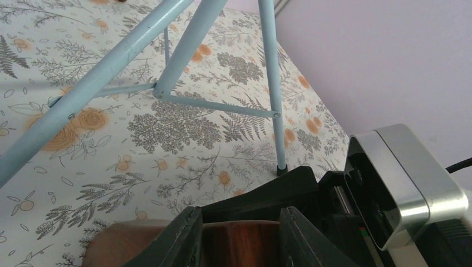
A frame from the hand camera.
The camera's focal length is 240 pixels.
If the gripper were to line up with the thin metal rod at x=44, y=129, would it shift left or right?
Left.

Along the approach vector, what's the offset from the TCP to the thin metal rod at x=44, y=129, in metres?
0.063m.

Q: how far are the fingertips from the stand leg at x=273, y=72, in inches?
7.7in.

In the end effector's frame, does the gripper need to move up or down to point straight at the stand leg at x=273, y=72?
Up.

